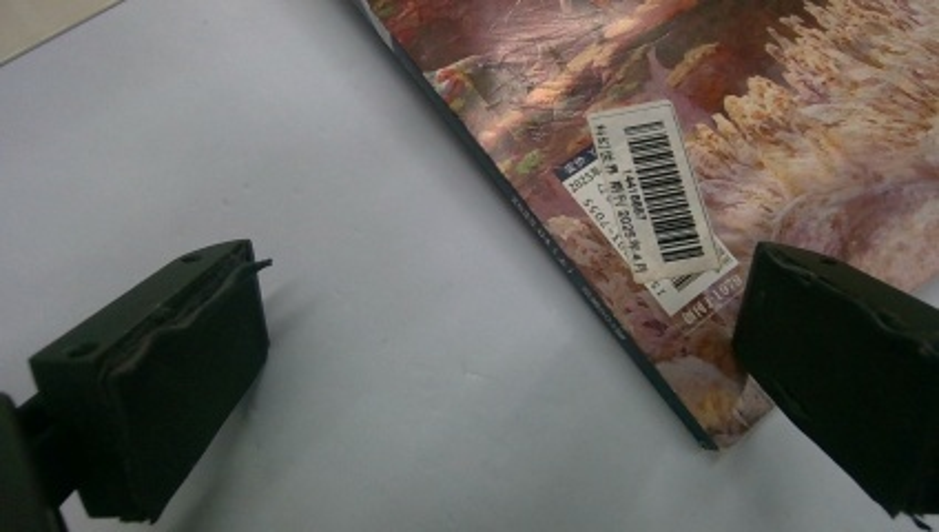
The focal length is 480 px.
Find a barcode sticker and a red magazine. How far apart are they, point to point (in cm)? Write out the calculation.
Barcode sticker: at (636, 134), depth ≈ 10.4 cm
Red magazine: at (774, 94), depth ≈ 11.0 cm
Offset across the image ≈ 3.6 cm
Depth offset = 11.0 - 10.4 = 0.6 cm
Straight-line distance = √(offset across the image² + depth offset²) = √(3.6² + 0.6²) = 3.6 cm
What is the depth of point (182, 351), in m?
0.06
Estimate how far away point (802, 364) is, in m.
0.07
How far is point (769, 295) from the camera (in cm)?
7.8
